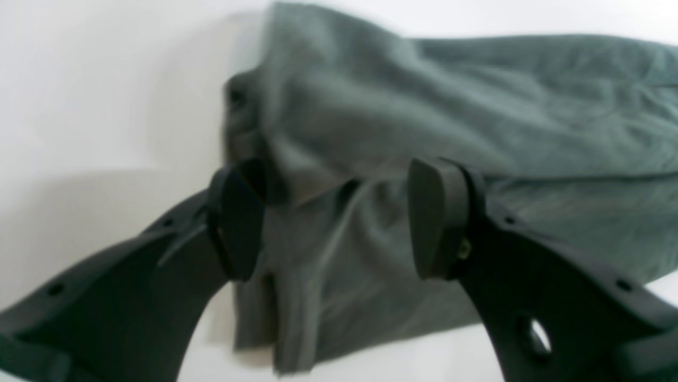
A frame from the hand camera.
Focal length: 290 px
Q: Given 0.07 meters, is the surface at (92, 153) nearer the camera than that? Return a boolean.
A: False
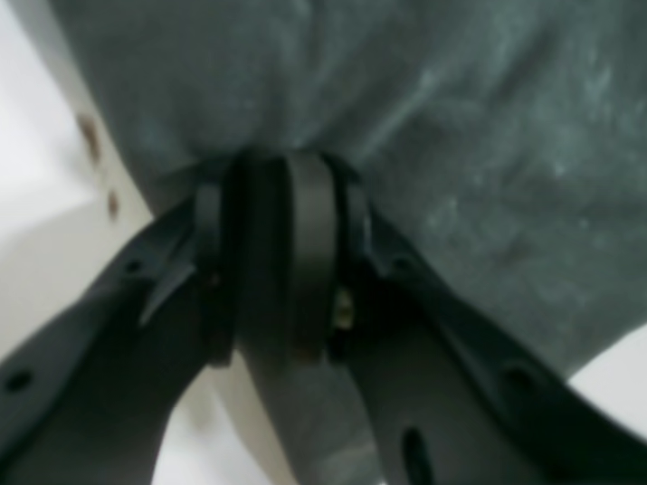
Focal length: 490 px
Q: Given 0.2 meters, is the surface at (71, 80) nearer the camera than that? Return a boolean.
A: True
